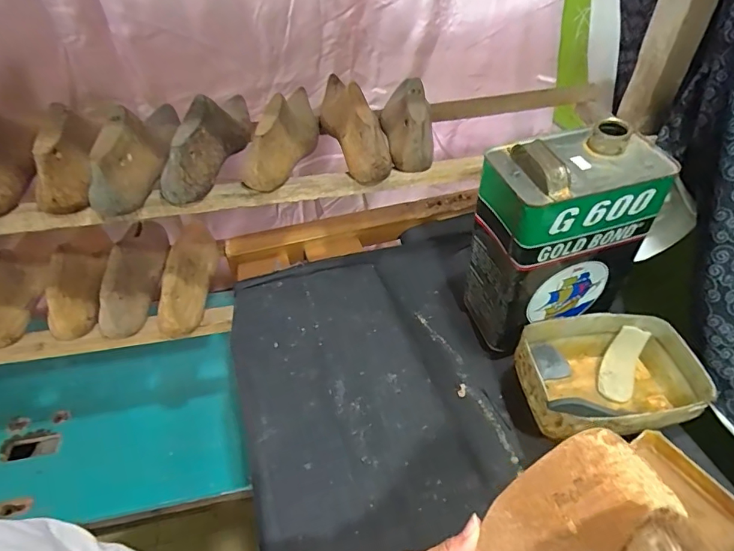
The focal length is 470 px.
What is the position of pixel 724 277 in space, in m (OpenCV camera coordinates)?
(0.408, 0.003, 0.531)

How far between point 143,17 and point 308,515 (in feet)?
2.64

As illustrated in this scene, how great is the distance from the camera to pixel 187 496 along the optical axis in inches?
28.33

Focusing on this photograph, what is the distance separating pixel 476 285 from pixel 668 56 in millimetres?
398

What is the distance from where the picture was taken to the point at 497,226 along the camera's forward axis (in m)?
0.50

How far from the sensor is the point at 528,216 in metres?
0.44

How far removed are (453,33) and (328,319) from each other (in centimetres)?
73.2

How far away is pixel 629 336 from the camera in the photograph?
55.0 centimetres

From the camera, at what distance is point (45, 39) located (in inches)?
28.26

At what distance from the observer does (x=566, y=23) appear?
0.88 m

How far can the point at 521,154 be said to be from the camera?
477mm

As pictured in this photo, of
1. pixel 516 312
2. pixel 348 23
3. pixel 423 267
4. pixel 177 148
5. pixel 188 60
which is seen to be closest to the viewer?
pixel 177 148

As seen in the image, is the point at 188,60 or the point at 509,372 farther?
the point at 188,60

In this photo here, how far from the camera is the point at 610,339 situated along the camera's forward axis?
56.0 centimetres

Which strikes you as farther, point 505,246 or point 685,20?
point 685,20

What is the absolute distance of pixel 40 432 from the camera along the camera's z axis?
782mm

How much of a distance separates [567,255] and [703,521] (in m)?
0.28

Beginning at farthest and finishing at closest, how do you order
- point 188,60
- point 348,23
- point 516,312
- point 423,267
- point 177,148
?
point 348,23 > point 188,60 > point 423,267 > point 516,312 > point 177,148

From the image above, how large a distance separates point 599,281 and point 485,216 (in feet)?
0.53

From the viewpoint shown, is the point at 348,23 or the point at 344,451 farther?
the point at 348,23

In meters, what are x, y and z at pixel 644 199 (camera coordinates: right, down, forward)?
(0.271, -0.074, 0.453)

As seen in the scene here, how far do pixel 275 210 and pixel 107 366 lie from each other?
0.47 meters

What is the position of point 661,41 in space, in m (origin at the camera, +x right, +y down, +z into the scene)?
(0.394, -0.312, 0.620)
